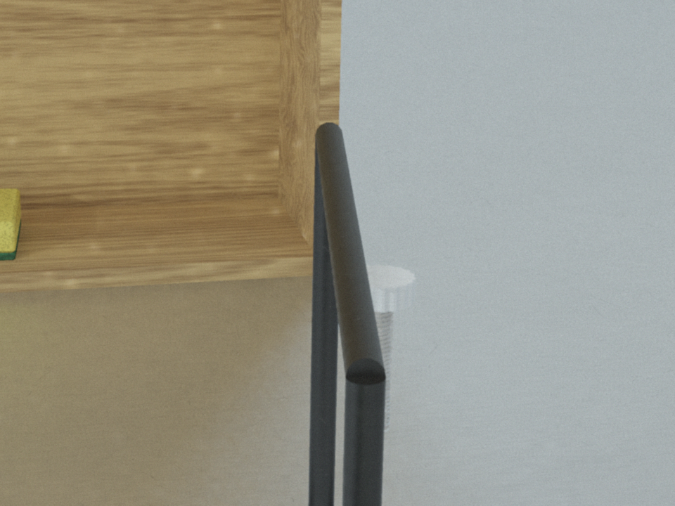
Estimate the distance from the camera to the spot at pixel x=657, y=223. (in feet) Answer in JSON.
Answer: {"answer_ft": 5.2}
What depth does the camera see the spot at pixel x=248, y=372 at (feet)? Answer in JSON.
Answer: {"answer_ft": 4.1}
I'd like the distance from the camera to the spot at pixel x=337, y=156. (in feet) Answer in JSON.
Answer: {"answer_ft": 2.8}
